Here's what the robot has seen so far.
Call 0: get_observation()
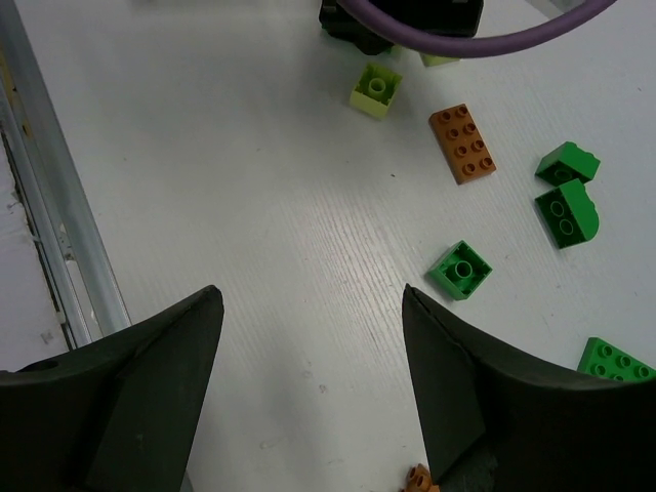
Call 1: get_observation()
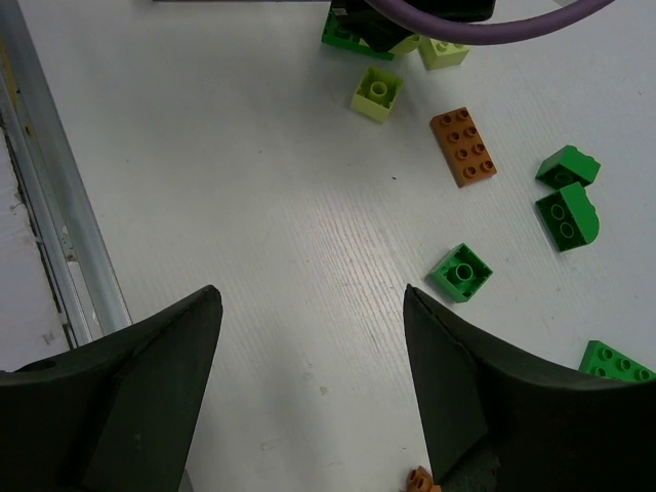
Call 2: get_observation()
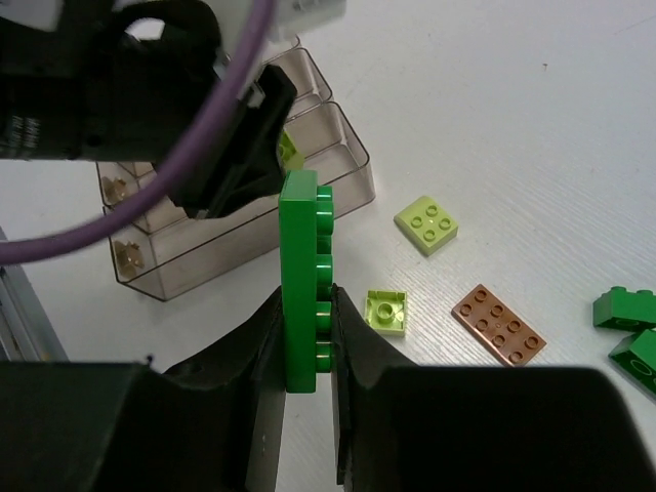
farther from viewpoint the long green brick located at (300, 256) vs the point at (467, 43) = The point at (467, 43)
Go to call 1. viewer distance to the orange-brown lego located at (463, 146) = 13.0 inches
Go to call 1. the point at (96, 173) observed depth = 12.0 inches
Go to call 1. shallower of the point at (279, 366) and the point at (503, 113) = The point at (279, 366)
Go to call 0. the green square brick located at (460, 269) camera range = 12.0 inches
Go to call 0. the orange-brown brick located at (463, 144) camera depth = 13.0 inches
